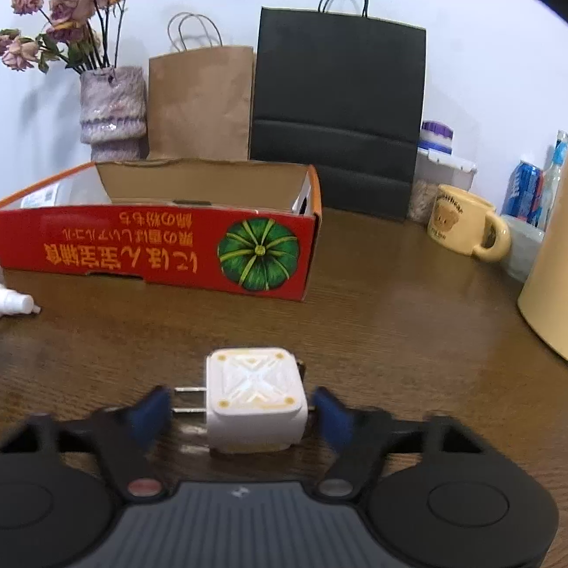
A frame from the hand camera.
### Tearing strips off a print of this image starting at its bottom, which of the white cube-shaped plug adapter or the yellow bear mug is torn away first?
The white cube-shaped plug adapter

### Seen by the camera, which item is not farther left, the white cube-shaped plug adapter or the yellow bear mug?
The yellow bear mug

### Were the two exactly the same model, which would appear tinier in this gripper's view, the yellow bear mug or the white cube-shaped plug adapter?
The yellow bear mug

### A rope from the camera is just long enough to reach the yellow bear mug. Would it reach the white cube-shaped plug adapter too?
Yes

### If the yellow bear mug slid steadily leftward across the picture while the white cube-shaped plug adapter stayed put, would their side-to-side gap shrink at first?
Yes

